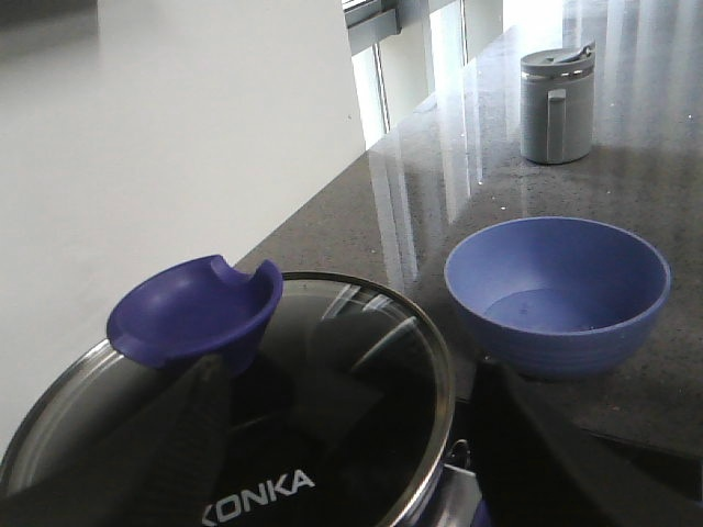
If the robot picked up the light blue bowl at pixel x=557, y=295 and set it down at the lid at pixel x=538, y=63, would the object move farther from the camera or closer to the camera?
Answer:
Farther.
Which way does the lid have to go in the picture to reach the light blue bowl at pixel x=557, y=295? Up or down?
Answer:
Down.
